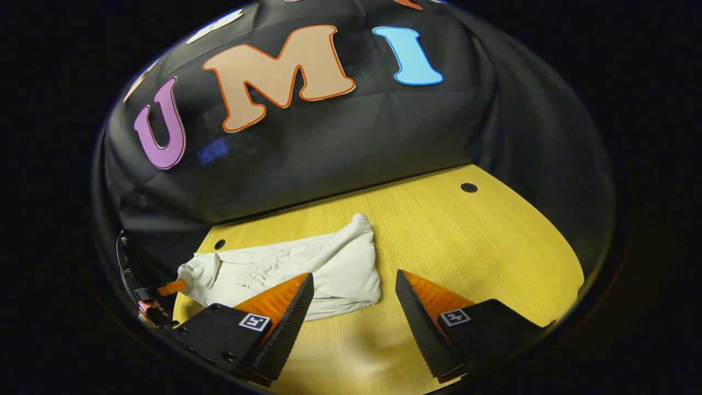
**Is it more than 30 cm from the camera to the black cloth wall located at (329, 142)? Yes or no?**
yes

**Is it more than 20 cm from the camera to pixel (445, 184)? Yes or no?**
yes

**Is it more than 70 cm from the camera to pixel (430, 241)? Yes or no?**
no

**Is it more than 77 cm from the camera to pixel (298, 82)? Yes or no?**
no

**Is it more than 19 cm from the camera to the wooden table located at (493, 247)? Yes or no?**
yes

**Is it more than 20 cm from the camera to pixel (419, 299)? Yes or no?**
no

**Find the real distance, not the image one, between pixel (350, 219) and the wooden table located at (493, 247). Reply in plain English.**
Roughly 37.7 cm in a straight line.

